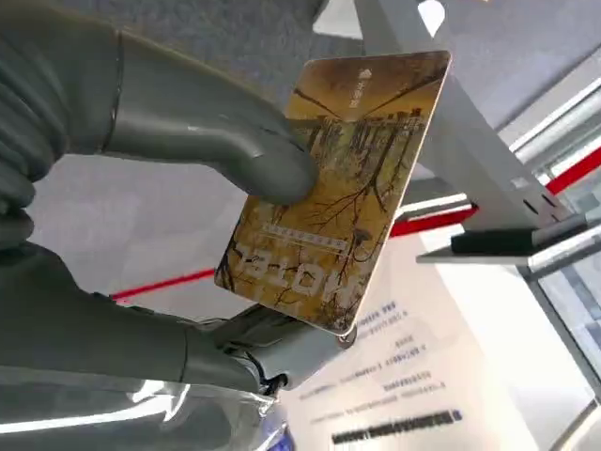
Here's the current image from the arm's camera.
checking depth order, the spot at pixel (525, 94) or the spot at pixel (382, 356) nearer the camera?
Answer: spot at pixel (525, 94)
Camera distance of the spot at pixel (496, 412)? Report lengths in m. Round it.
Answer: 2.6
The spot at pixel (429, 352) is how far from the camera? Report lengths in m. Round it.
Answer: 2.9
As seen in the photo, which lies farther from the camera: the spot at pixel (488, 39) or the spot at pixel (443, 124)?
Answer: spot at pixel (488, 39)
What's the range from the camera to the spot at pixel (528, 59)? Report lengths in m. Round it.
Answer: 2.4
